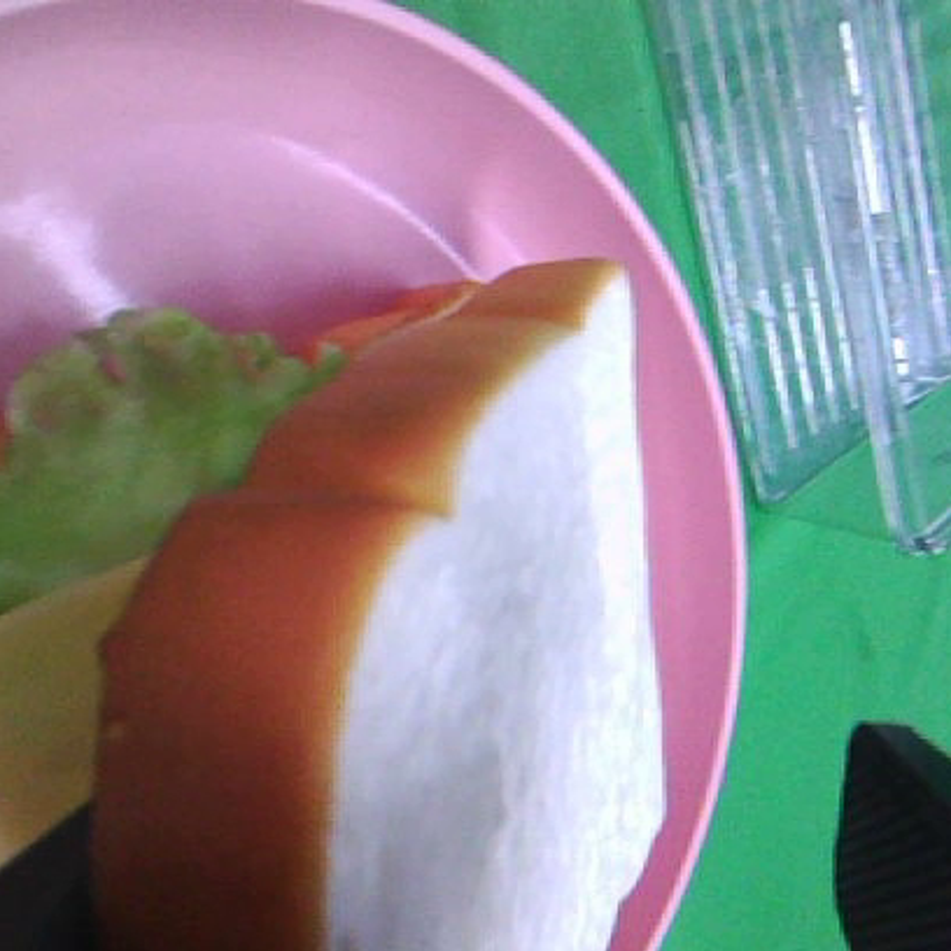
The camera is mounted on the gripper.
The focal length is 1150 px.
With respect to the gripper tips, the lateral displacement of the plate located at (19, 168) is 7.0 cm to the left.
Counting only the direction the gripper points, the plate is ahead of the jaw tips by 6.8 cm.
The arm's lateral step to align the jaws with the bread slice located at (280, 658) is 1.6 cm to the left.
